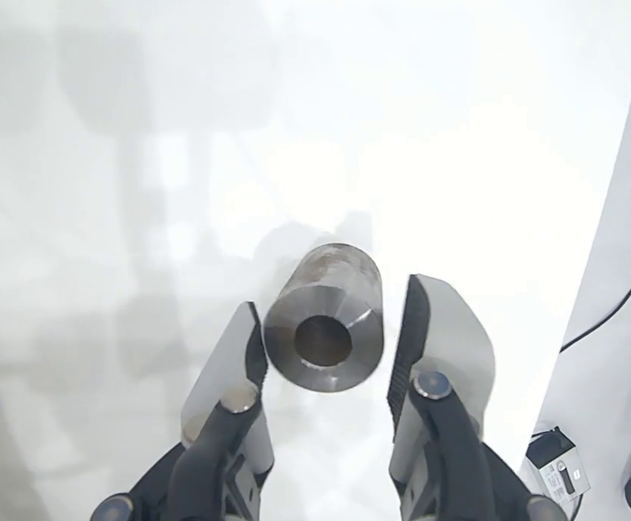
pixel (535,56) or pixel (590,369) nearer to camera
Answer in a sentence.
Pixel (535,56) is closest.
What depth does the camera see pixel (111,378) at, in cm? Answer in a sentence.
It's about 16.4 cm away.
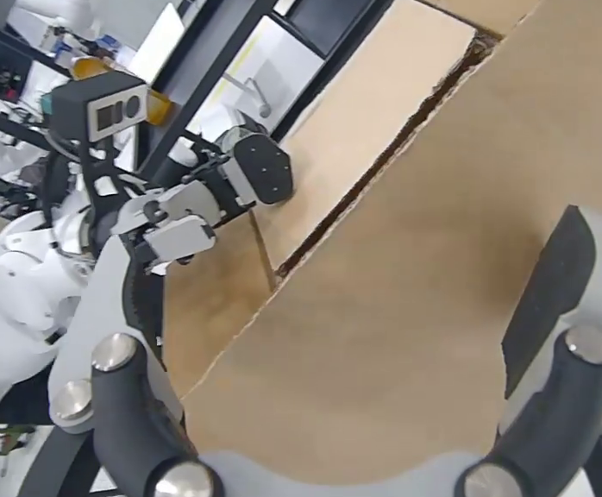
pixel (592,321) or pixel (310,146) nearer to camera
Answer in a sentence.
Pixel (592,321) is closest.
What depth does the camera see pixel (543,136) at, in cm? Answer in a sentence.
It's about 9.9 cm away.
